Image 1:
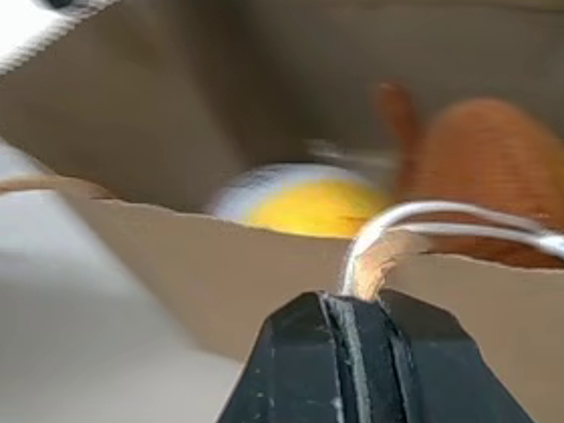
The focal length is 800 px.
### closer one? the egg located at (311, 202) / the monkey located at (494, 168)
the monkey

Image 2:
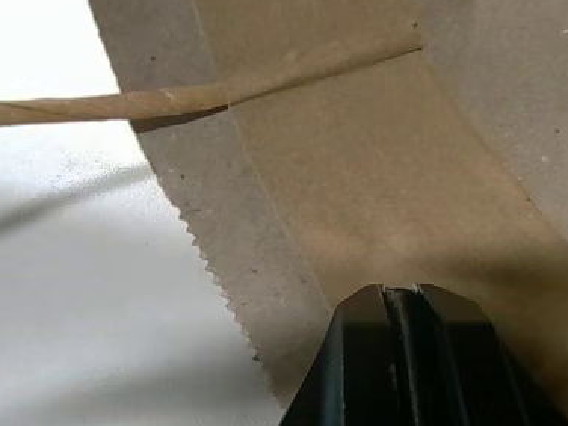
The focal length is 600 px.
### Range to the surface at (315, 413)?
2.6 in

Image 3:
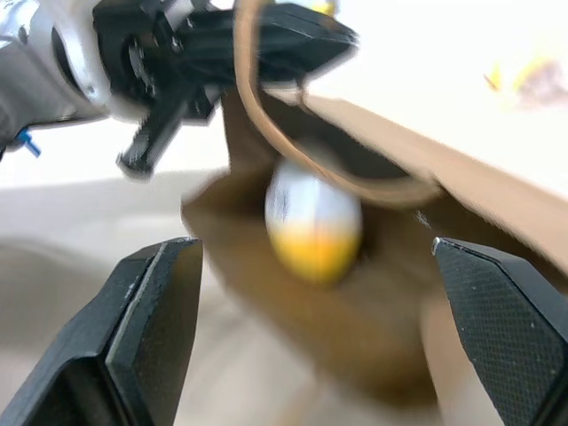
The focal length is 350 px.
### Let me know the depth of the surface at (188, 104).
6.2 in

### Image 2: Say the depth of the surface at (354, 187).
4.2 in

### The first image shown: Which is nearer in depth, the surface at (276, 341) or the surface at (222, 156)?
the surface at (276, 341)

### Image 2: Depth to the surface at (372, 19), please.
4.7 in

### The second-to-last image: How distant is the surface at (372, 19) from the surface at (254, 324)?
2.5 in

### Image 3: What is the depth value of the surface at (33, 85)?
7.0 in

